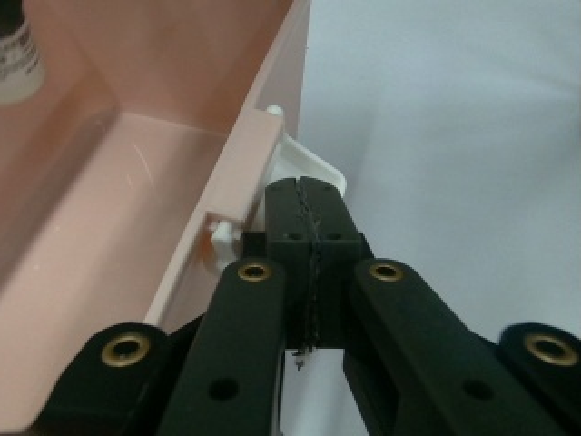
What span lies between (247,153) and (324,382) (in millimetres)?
135

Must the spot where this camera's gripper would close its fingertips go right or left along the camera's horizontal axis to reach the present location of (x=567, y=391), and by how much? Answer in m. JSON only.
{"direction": "right", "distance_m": 0.037}

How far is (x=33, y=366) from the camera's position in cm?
18.5

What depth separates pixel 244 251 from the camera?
0.279 ft

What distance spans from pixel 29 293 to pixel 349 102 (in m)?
0.229

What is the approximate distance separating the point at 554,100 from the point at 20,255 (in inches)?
14.24

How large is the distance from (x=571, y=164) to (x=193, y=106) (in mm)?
244

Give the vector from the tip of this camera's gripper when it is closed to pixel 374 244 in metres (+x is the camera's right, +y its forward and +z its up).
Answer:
(0.048, 0.118, -0.019)

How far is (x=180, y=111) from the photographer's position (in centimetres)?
25.1

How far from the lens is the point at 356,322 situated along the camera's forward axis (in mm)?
78

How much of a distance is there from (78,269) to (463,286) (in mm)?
209

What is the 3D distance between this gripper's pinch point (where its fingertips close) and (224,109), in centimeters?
15.1

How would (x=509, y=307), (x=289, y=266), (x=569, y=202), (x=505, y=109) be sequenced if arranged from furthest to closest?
(x=505, y=109), (x=569, y=202), (x=509, y=307), (x=289, y=266)

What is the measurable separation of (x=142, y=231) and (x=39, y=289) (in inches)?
2.40

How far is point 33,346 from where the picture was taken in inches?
7.44

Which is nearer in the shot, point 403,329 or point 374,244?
point 403,329

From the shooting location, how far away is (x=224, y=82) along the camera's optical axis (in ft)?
0.725

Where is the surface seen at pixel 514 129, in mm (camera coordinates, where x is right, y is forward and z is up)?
(151, 272, 60)

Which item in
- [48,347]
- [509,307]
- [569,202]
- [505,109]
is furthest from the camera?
[505,109]

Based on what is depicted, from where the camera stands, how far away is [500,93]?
288mm

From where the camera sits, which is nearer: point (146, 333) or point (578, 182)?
point (146, 333)

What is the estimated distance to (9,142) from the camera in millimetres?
212

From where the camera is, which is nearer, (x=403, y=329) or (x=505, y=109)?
(x=403, y=329)

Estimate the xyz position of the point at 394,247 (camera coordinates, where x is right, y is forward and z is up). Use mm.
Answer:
(58, 225, -17)

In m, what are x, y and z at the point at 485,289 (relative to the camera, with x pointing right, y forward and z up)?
(0.104, 0.215, -0.039)

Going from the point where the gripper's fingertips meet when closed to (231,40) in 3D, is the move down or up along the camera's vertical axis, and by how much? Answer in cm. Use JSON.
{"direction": "up", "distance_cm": 8.4}

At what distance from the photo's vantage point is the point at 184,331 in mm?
67
